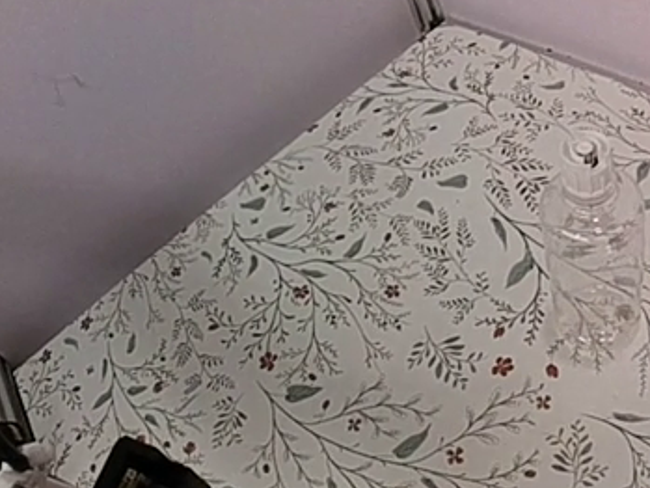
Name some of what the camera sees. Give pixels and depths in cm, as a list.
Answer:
- small pale cap (585,153): 33.7 cm
- plain bottle (595,248): 37.2 cm

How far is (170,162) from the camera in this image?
2.424 feet

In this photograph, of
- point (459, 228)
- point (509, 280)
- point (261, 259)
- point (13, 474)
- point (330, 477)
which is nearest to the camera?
point (13, 474)

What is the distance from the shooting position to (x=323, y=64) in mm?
803

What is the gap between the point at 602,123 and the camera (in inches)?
23.24

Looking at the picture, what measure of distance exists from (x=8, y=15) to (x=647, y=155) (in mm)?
637

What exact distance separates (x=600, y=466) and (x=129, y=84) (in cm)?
58.8

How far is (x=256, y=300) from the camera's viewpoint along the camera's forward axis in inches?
24.27

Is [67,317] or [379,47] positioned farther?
[379,47]

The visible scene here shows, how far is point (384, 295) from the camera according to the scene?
0.563m

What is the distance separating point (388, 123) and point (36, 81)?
15.35 inches

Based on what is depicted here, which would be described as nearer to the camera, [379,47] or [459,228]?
[459,228]

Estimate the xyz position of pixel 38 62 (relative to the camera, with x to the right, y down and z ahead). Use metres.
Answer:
(-0.295, -0.186, 0.591)

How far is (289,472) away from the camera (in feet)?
1.586

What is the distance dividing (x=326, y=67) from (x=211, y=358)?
419 millimetres

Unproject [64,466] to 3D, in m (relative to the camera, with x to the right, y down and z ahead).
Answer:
(-0.252, 0.222, 0.563)

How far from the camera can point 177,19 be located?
0.661m

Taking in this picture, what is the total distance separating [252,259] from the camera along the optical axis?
2.144 feet
